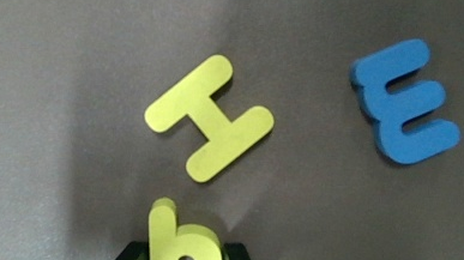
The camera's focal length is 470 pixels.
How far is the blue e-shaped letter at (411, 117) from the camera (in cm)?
14.9
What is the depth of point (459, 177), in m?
0.15
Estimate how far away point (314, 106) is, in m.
0.15
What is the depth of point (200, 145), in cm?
15.3
